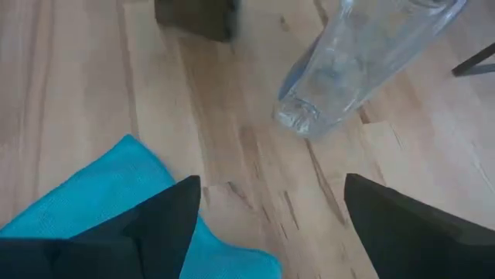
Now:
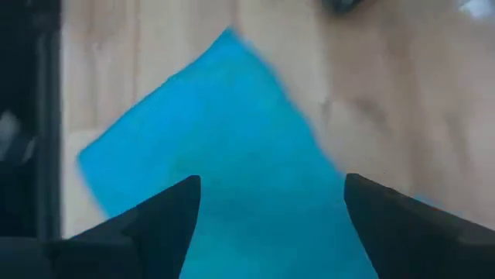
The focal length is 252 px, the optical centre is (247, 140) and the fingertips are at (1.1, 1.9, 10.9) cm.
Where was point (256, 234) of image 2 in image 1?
out of view
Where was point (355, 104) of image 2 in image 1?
[225, 186]
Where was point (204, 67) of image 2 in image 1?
[106, 165]
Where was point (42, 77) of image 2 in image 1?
out of view
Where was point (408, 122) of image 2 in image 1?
[260, 197]
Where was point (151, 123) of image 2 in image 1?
[52, 219]
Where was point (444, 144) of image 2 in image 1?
[283, 212]
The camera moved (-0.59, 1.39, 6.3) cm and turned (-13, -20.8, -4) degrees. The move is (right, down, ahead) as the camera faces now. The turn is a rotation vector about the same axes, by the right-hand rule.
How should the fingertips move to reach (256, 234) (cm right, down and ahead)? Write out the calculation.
In image 1: out of view, so can't triangulate
Depth ≈ 14.9 cm
Right of the camera = (x - centre x) × depth / focal length = (256 - 247) × 14.9 / 252 = 0.5 cm
Down from the camera = (y - centre y) × depth / focal length = (234 - 140) × 14.9 / 252 = 5.6 cm
Offset = (right, down, depth) - fingertips = (0.5, 5.6, 14.9) - (1.1, 1.9, 10.9) = (-0.6, 3.7, 4.0) cm
Is that point where the fingertips would close? no
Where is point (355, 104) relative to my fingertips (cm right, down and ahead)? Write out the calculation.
In image 1: (225, 186)
Lens distortion: small
Without the rotation = (225, 186) rotated by (13, 20.8, 4) degrees = (317, 130)
Parallax in x = 317 - 355 = -38 px
Pixels from centre = 317 - 247 = 70 px
Depth = (focal length × move right - pixels from centre × move ahead) / parallax = (252 × (-0.59) - 70 × 6.3) / (-38) = (-148.68 - 441) / (-38) = -589.68 / (-38) = 15.5 cm
Right of the camera = (x - centre x) × depth / focal length = (355 - 247) × 15.5 / 252 = 6.6 cm
Down from the camera = (y - centre y) × depth / focal length = (104 - 140) × 15.5 / 252 = -2.2 cm
Offset = (right, down, depth) - fingertips = (6.6, -2.2, 15.5) - (1.1, 1.9, 10.9) = (5.5, -4.1, 4.6) cm
Is that point where the fingertips would close? no
